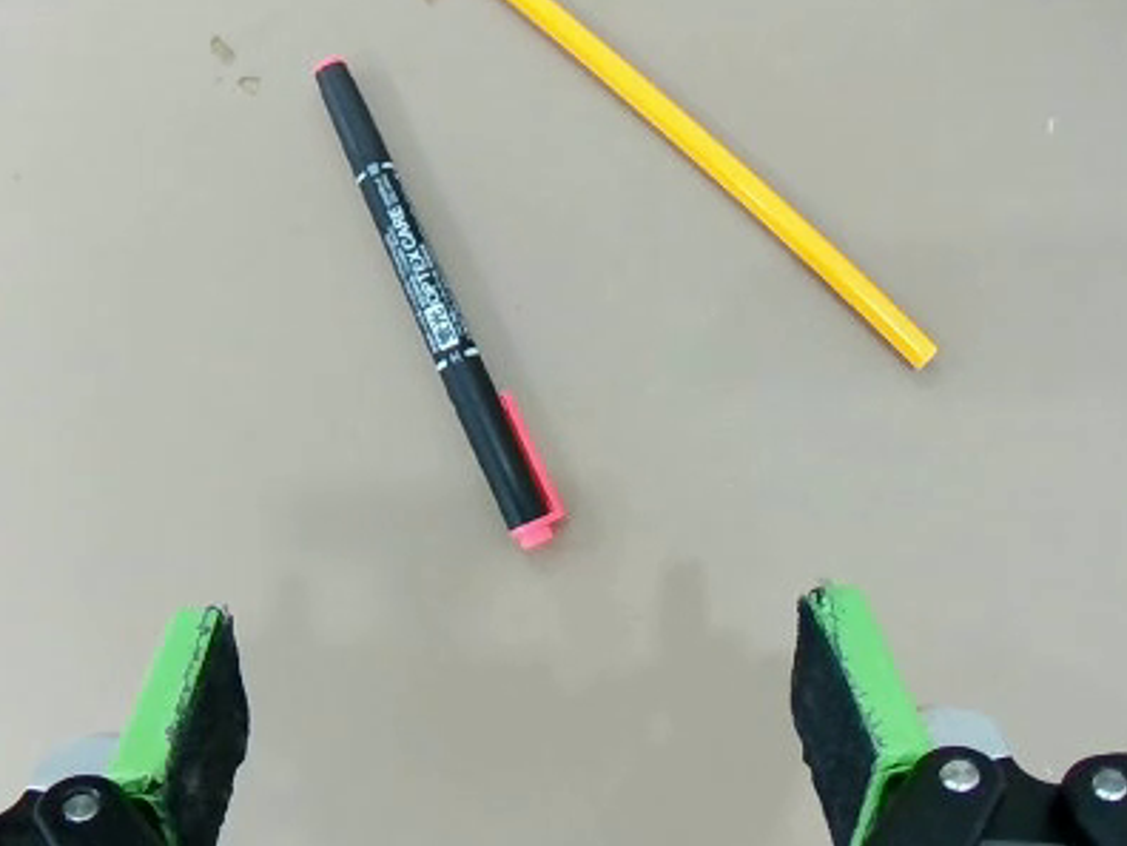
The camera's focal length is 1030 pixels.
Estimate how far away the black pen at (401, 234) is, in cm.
26.0
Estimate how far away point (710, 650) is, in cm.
23.7
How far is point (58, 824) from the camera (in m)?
0.09
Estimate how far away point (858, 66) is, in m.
0.25
